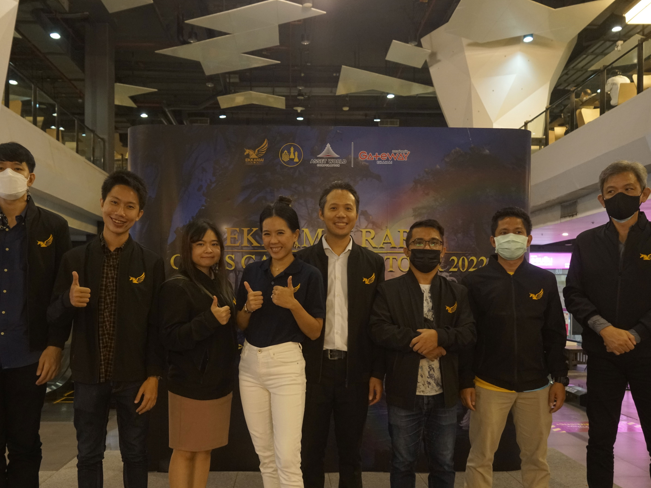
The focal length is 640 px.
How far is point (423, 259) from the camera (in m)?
2.884
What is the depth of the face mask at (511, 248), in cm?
299.7
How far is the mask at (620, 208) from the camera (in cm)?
287.8
